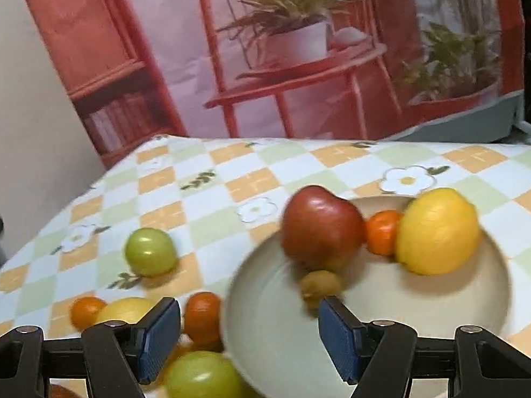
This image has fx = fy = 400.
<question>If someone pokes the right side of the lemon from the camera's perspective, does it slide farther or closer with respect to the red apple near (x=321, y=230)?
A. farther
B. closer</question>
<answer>B</answer>
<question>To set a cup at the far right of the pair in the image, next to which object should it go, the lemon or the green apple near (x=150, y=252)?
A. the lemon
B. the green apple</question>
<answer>A</answer>
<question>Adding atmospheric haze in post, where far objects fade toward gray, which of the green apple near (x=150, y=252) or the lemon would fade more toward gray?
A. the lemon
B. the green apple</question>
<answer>B</answer>
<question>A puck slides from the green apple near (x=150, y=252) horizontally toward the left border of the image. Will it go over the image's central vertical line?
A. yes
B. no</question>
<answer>B</answer>
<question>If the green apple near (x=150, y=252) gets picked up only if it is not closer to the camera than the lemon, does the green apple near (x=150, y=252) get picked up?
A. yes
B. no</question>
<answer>A</answer>
